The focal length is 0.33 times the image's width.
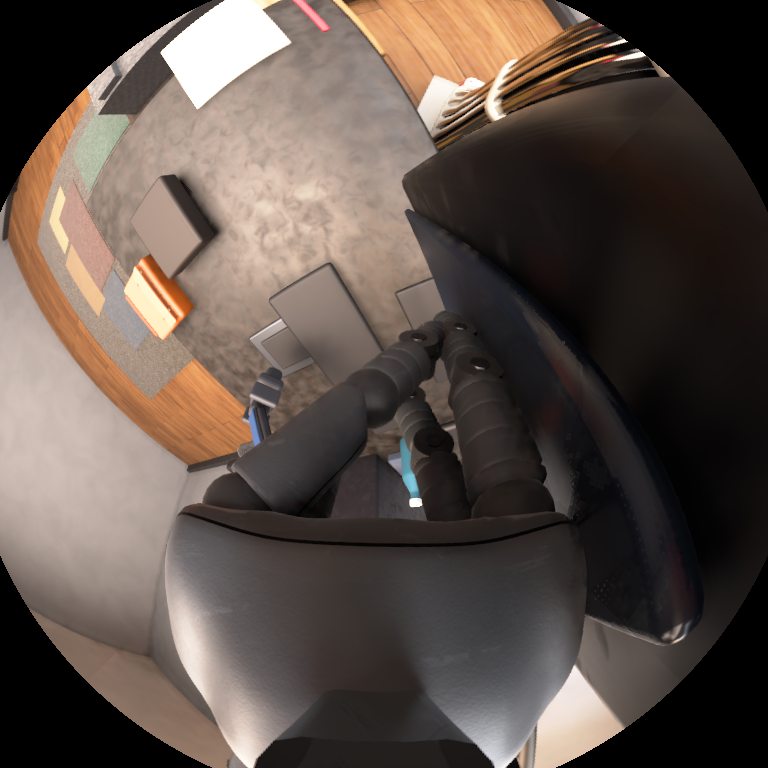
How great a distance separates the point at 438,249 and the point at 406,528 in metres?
0.126

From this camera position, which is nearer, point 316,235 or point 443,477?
point 443,477

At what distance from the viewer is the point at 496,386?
69 mm

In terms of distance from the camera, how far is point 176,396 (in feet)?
5.615

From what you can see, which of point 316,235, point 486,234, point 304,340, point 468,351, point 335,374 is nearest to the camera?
point 486,234

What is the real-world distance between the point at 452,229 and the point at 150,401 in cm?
288.8

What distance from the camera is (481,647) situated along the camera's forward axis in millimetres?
16

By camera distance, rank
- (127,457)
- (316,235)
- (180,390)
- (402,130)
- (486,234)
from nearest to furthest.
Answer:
(486,234) → (402,130) → (316,235) → (180,390) → (127,457)

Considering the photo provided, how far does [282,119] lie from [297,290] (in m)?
0.328

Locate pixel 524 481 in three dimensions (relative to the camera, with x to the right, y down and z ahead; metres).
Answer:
(0.028, 0.020, 0.043)

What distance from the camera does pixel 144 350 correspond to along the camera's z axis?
4.398ft

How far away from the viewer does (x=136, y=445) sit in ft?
6.490

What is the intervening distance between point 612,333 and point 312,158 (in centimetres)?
46.3

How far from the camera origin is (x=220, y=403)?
5.802 ft

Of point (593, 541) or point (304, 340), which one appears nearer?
point (593, 541)

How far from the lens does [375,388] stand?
0.071 meters

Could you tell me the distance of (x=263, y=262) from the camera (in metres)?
0.405

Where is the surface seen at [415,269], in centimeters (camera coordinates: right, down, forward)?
(5.8, -21.0, 43.0)

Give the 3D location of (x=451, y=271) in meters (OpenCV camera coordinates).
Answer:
(0.032, -0.053, 0.108)

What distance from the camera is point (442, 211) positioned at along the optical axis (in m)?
0.109

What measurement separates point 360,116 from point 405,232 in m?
0.227

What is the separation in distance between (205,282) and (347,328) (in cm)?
33.3

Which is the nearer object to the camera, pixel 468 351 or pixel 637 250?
pixel 637 250
